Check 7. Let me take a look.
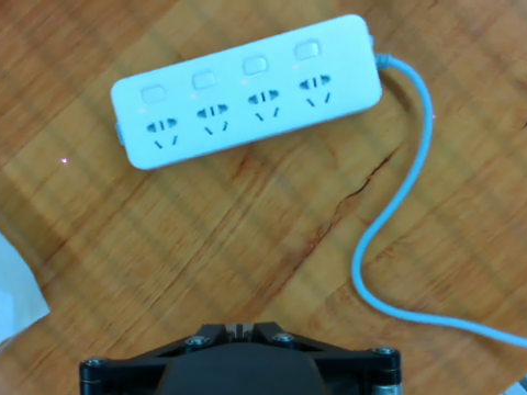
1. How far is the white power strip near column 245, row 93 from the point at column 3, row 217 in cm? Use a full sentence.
The white power strip near column 245, row 93 and the point at column 3, row 217 sit about 24cm from each other.
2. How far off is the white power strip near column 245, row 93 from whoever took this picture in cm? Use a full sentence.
The white power strip near column 245, row 93 sits 40cm from the camera.
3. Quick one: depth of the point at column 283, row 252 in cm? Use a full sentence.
Along the camera's viewing axis, the point at column 283, row 252 is 43cm out.
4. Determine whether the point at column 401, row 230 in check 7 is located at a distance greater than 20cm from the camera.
Yep
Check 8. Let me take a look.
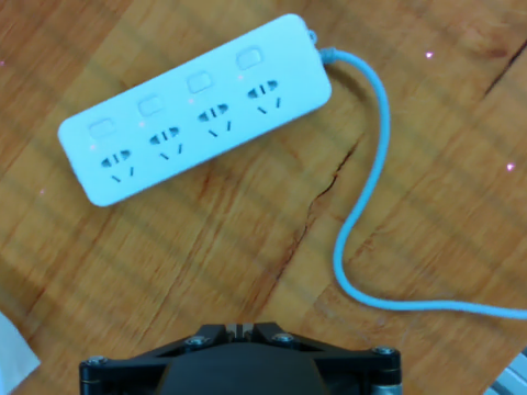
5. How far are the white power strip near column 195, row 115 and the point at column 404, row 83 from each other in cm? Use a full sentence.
Between the white power strip near column 195, row 115 and the point at column 404, row 83, the distance is 17cm.
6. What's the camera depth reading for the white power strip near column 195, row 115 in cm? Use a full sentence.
The estimated depth of the white power strip near column 195, row 115 from the camera is 39cm.
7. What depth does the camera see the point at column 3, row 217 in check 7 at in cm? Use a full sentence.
Seen from the camera, the point at column 3, row 217 in check 7 lies at a depth of 43cm.
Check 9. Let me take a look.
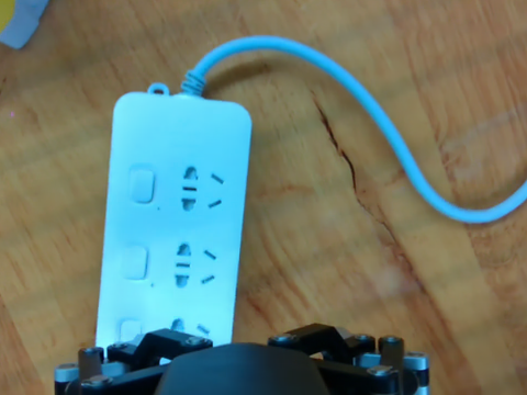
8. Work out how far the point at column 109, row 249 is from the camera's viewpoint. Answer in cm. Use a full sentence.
The point at column 109, row 249 has a depth from the camera of 26cm.
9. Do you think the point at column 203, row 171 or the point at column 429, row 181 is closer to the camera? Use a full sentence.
Of the point at column 429, row 181 and the point at column 203, row 171, the one nearer the lens is the point at column 203, row 171.
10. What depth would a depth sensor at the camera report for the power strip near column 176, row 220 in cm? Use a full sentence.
Looking through the camera, the power strip near column 176, row 220 is about 27cm away.
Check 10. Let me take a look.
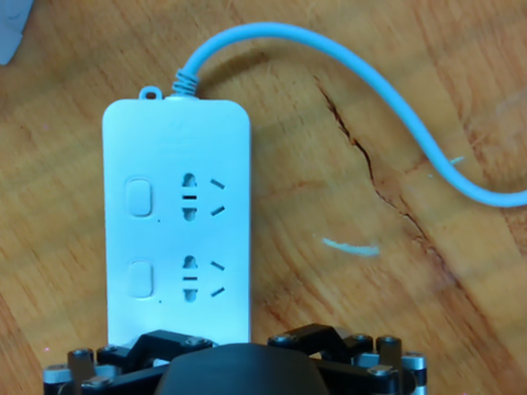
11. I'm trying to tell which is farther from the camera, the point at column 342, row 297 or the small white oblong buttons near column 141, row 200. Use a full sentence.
As for the point at column 342, row 297 and the small white oblong buttons near column 141, row 200, the farther away is the point at column 342, row 297.
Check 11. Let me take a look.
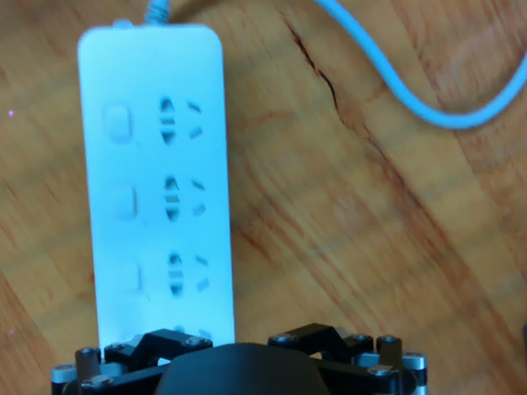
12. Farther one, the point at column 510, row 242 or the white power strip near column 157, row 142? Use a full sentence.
Checking the point at column 510, row 242 against the white power strip near column 157, row 142, the farther from the camera turns out to be the point at column 510, row 242.
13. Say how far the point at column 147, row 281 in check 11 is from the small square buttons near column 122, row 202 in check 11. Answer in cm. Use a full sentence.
A straight line from the point at column 147, row 281 in check 11 to the small square buttons near column 122, row 202 in check 11 would be 5cm long.
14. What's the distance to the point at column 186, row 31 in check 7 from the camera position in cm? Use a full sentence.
Relative to the camera, the point at column 186, row 31 in check 7 sits at a depth of 42cm.
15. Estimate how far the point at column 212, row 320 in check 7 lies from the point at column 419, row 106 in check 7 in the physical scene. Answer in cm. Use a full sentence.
The distance of the point at column 419, row 106 in check 7 from the point at column 212, row 320 in check 7 is about 26cm.
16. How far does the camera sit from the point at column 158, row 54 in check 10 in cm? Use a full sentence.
The depth of the point at column 158, row 54 in check 10 is 27cm.
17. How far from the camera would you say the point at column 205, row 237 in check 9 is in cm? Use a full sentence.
The distance from the camera to the point at column 205, row 237 in check 9 is 27cm.
